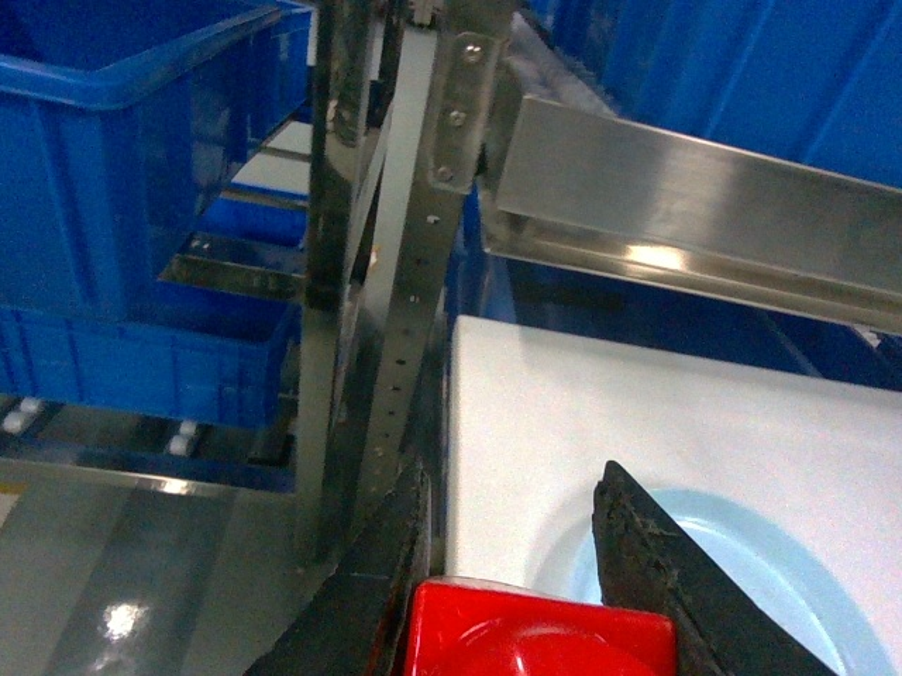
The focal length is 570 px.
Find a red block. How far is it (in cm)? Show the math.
Pixel: (536, 641)
Endpoints: (408, 628), (674, 628)
Size in the image = 674 - 408 = 266 px
Actual size ≈ 3.3 cm
Depth = focal length · actual size / size in the image = 570 · 3.3 / 266 = 7.1 cm
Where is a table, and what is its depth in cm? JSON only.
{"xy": [592, 395], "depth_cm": 42.3}
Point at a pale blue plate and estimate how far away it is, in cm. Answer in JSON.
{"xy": [761, 564], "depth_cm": 34.7}
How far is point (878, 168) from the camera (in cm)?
35.3
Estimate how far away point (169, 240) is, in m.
0.452
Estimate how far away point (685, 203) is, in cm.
35.5
